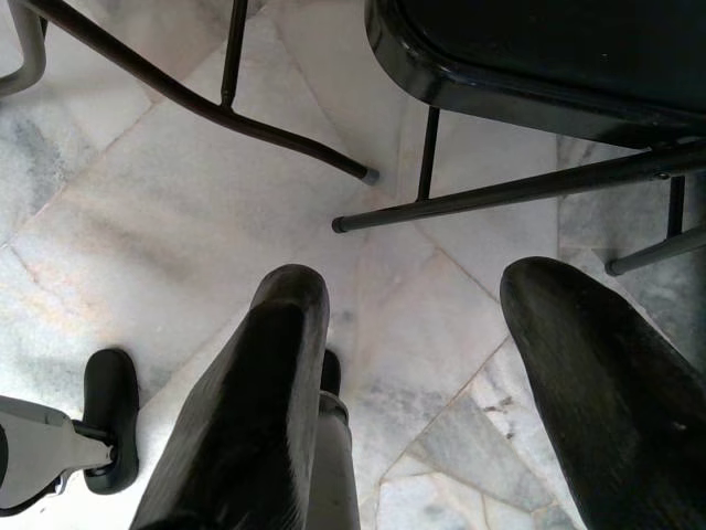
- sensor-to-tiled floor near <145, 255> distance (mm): 664
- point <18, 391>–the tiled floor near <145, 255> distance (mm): 260
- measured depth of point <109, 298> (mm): 655
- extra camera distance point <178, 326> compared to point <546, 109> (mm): 365
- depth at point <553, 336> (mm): 80
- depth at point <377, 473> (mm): 643
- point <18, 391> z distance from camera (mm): 637
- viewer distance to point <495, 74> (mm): 271
